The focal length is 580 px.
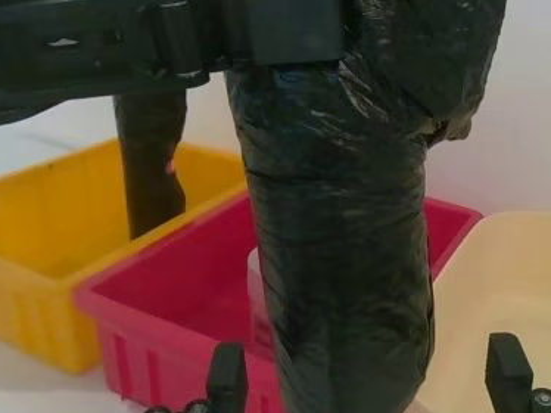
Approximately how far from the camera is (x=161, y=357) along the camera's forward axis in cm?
31.5

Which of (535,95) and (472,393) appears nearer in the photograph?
(472,393)

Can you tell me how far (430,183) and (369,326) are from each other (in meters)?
0.39

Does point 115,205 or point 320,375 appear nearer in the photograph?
point 320,375

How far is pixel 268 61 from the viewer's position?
0.384 feet

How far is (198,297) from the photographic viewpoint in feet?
1.42

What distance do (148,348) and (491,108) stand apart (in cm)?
32.3

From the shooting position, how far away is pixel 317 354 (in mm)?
149

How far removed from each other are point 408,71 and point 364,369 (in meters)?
0.08

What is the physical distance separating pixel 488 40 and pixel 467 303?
0.32 metres

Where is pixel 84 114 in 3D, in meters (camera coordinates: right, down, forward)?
(-0.232, -0.113, 0.746)

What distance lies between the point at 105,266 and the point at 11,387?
0.314 feet

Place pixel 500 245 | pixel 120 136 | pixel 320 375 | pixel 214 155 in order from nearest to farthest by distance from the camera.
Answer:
pixel 320 375, pixel 500 245, pixel 120 136, pixel 214 155

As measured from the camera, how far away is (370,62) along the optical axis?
4.54 inches

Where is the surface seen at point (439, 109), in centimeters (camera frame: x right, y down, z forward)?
(3.5, -2.1, 12.2)

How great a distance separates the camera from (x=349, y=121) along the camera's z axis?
0.12m

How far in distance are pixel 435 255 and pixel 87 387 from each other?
26.7cm

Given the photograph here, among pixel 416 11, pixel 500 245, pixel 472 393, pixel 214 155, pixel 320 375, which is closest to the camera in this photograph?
pixel 416 11

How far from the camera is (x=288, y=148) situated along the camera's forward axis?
0.13 m

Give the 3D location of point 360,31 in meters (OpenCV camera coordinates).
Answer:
(0.017, -0.034, 0.113)

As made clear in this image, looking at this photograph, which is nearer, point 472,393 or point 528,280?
point 472,393

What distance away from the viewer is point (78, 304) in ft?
1.08

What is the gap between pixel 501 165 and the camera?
47.2 cm
